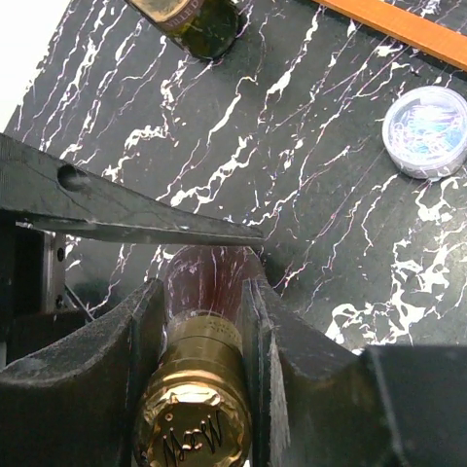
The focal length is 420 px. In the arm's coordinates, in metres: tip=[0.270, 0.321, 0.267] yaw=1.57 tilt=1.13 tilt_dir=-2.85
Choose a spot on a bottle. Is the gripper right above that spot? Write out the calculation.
Bottle: at (198, 23)
Where the gripper would land: (365, 301)
Error right in the picture ~ -0.122 m
Error up in the picture ~ 0.266 m
Picture right, in the arm's axes = (cos(yaw), sin(yaw)) = (cos(1.57), sin(1.57)) = (0.001, 1.000)
Picture up, in the arm's axes = (-sin(yaw), cos(yaw)) = (-1.000, 0.001)
Move = error right * picture right + error up * picture up = -0.122 * (0.001, 1.000) + 0.266 * (-1.000, 0.001) = (-0.266, -0.122) m
New position = tip + move = (0.270, 0.321) + (-0.266, -0.122) = (0.004, 0.199) m
Distance to move = sqrt((-0.266)**2 + (-0.122)**2) = 0.293 m
Lined up (within 0.02 m)? 0.293 >= 0.02, so no
